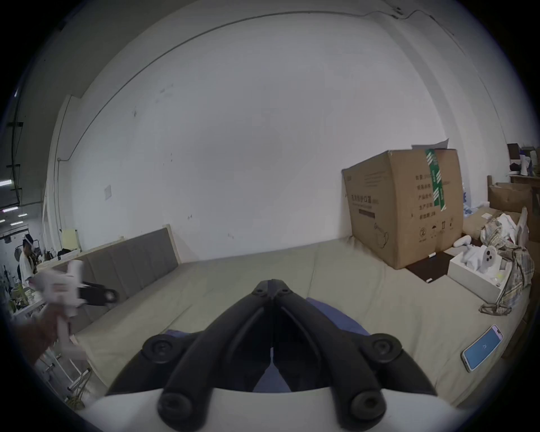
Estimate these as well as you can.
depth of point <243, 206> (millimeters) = 1193
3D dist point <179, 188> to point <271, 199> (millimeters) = 818
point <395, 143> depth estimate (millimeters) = 976
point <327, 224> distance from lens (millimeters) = 1141
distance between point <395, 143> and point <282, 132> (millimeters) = 957
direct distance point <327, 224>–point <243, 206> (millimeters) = 651
